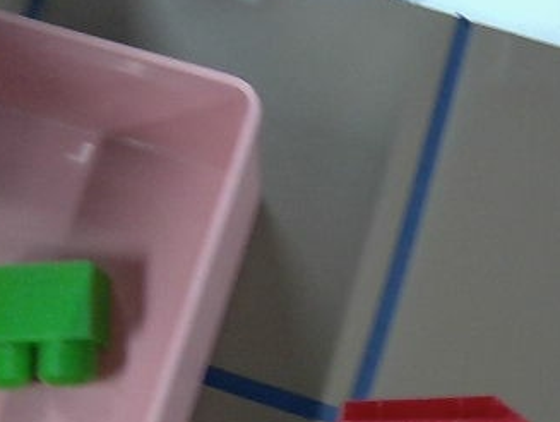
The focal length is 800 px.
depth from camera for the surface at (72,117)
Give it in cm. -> 44.9 cm from the camera.
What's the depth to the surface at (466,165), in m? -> Roughly 0.445 m.
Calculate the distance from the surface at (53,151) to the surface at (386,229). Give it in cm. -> About 19.2 cm apart.
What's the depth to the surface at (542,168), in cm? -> 44.0 cm.
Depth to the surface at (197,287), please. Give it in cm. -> The surface at (197,287) sits about 35.4 cm away.
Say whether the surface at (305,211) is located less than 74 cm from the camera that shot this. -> yes
